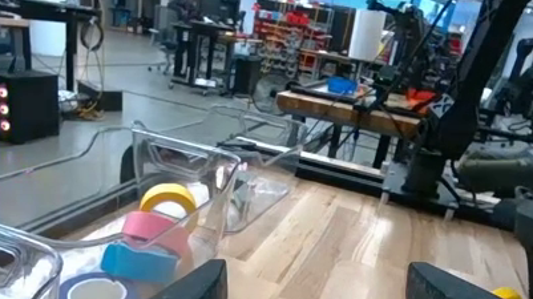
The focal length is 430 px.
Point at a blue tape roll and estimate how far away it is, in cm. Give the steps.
Position in the image: (146, 265)
Opposite edges: (103, 257), (174, 269)
Apparent span = √((174 − 103)² + (269 − 257)²) = 72 px
Physical span ≈ 6.1 cm
Distance from the camera = focal length × physical span / apparent span = 430 × 6.1 / 72 = 36.4 cm
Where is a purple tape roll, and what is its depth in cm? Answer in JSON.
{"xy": [96, 298], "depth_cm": 33.1}
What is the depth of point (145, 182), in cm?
58.6
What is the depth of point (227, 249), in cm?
49.7
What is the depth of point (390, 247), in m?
0.569
